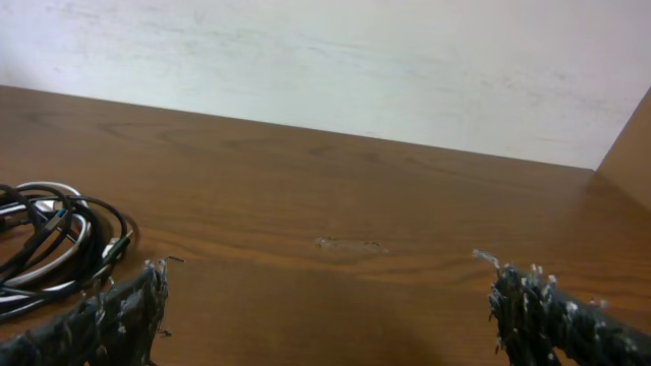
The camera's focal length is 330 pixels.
Q1. Is the gap between the camera and pixel (642, 264) smaller than 0.3 meters? (Y/N)
A1. N.

Q2. Depth reading at pixel (294, 24), in metres? Answer in a sentence.
A2. It's 0.532 meters away.

Q3. Can you estimate how far pixel (116, 215) is from pixel (73, 50), in metres? Answer in a sentence.
A3. It comes to 0.398 meters.

Q4. depth from camera for pixel (73, 50)
I need it in metres. Tell me briefly.
A4. Around 0.561 meters.

